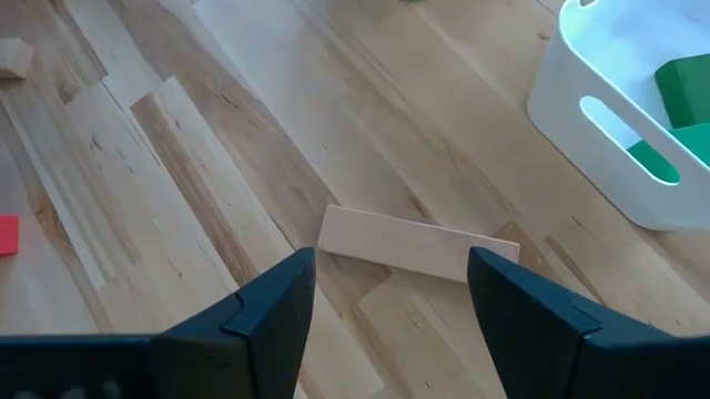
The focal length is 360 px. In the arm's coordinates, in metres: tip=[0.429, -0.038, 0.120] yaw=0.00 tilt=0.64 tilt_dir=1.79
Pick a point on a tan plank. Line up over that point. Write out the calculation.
Tan plank: pixel (397, 243)
Where the gripper would land: (411, 281)
Error right in the picture ≈ -0.008 m
Error up in the picture ≈ 0.024 m
Picture right, in the arm's axes = (cos(yaw), sin(yaw)) = (cos(0.00), sin(0.00)) = (1.000, 0.000)
Picture up, in the arm's axes = (-sin(yaw), cos(yaw)) = (0.000, 1.000)
Move = error right * picture right + error up * picture up = -0.008 * (1.000, 0.000) + 0.024 * (0.000, 1.000) = (-0.008, 0.024) m
Target = tip + move = (0.429, -0.038) + (-0.008, 0.024) = (0.421, -0.014) m
Length of the move = sqrt((-0.008)^2 + 0.024^2) = 0.025 m
Lined up to begin with (within 0.02 m)? 0.025 >= 0.02, so no
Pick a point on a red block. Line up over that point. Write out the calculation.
Red block: pixel (8, 220)
Where the gripper would land: (411, 281)
Error right in the picture ≈ -0.296 m
Error up in the picture ≈ 0.045 m
Picture right, in the arm's axes = (cos(yaw), sin(yaw)) = (cos(0.00), sin(0.00)) = (1.000, 0.000)
Picture up, in the arm's axes = (-sin(yaw), cos(yaw)) = (0.000, 1.000)
Move = error right * picture right + error up * picture up = -0.296 * (1.000, 0.000) + 0.045 * (0.000, 1.000) = (-0.296, 0.045) m
Target = tip + move = (0.429, -0.038) + (-0.296, 0.045) = (0.133, 0.007) m
Length of the move = sqrt((-0.296)^2 + 0.045^2) = 0.299 m
Lined up to begin with (within 0.02 m)? 0.299 >= 0.02, so no
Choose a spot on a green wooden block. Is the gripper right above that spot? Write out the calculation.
Green wooden block: pixel (683, 73)
Where the gripper would land: (411, 281)
Error right in the picture ≈ 0.172 m
Error up in the picture ≈ 0.124 m
Picture right, in the arm's axes = (cos(yaw), sin(yaw)) = (cos(0.00), sin(0.00)) = (1.000, 0.000)
Picture up, in the arm's axes = (-sin(yaw), cos(yaw)) = (0.000, 1.000)
Move = error right * picture right + error up * picture up = 0.172 * (1.000, 0.000) + 0.124 * (0.000, 1.000) = (0.172, 0.124) m
Target = tip + move = (0.429, -0.038) + (0.172, 0.124) = (0.601, 0.086) m
Length of the move = sqrt(0.172^2 + 0.124^2) = 0.212 m
Lined up (within 0.02 m)? 0.212 >= 0.02, so no
